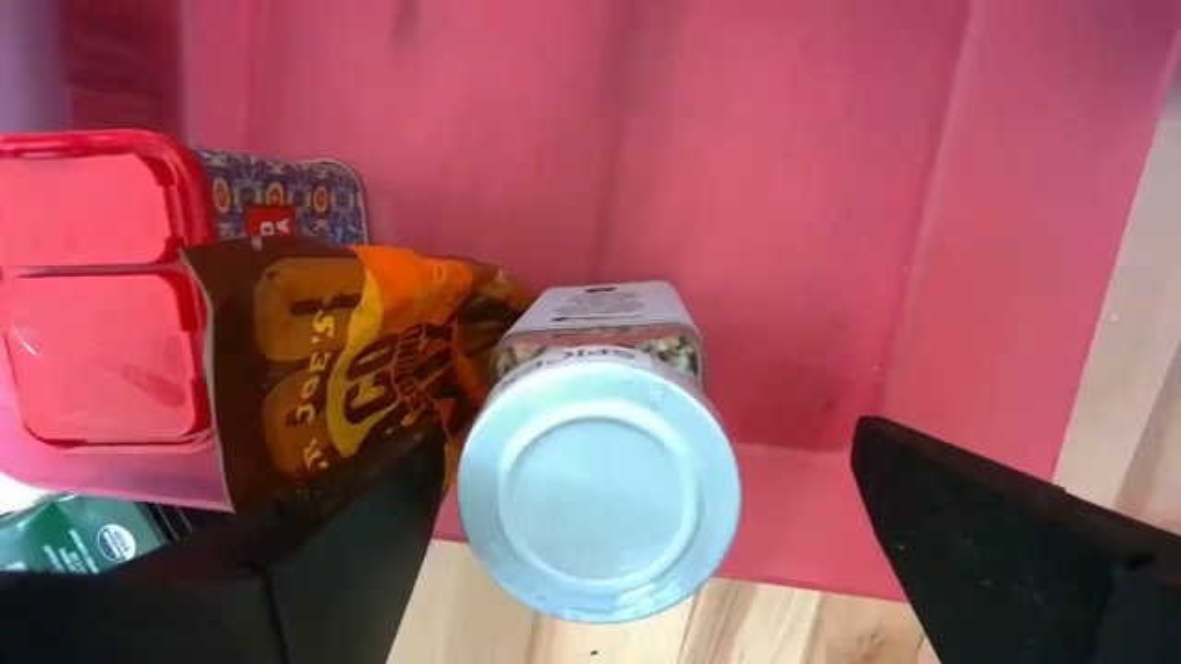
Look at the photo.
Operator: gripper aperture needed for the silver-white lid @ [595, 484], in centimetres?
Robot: 4.2 centimetres
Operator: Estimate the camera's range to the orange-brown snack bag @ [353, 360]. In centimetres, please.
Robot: 10.9 centimetres
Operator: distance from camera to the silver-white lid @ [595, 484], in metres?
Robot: 0.089 metres
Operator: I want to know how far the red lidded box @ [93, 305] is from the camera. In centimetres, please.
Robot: 11.6 centimetres
